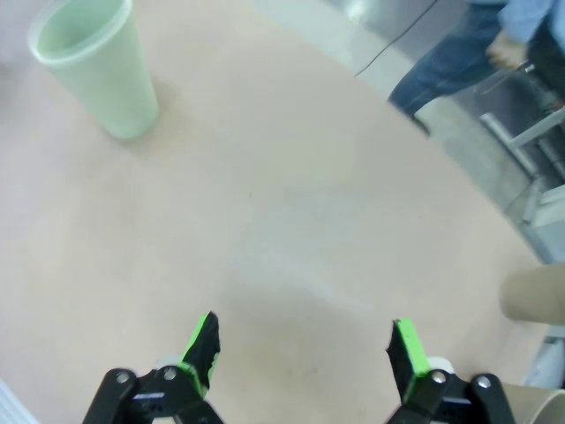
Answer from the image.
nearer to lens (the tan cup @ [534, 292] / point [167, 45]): The tan cup @ [534, 292]
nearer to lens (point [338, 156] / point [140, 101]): Point [140, 101]
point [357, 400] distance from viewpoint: 12 inches
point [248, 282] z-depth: 12 inches
